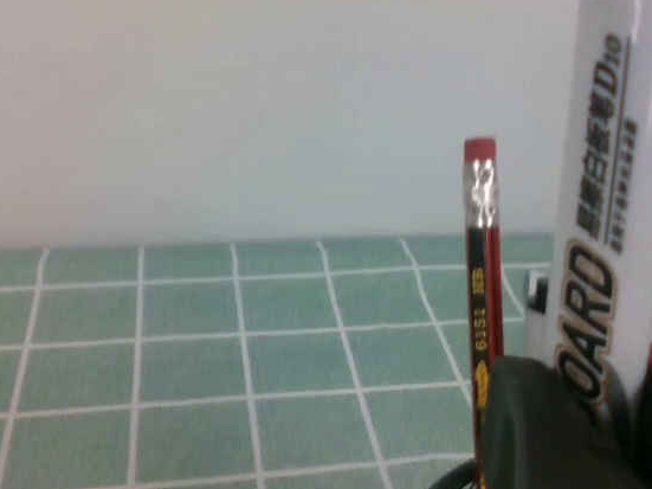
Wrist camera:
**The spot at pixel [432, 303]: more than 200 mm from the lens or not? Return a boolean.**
true

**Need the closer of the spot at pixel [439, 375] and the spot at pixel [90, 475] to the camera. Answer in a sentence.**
In the depth comparison of the spot at pixel [439, 375] and the spot at pixel [90, 475], the closer one is the spot at pixel [90, 475].

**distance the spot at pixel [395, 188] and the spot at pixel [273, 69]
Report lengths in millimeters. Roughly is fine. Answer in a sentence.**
As the crow flies, the spot at pixel [395, 188] to the spot at pixel [273, 69] is 114 mm.

